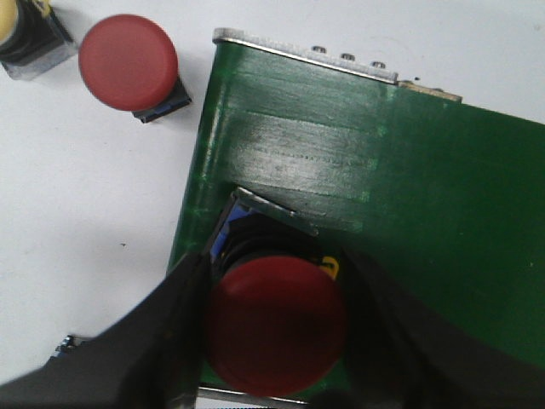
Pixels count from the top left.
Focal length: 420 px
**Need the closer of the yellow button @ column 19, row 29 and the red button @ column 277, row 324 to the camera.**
the red button

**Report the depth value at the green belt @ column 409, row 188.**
192 mm

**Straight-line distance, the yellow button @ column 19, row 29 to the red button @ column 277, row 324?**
170 mm

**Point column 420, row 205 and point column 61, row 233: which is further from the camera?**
point column 61, row 233

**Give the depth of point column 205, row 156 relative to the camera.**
182 mm

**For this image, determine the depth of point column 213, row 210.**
183 mm

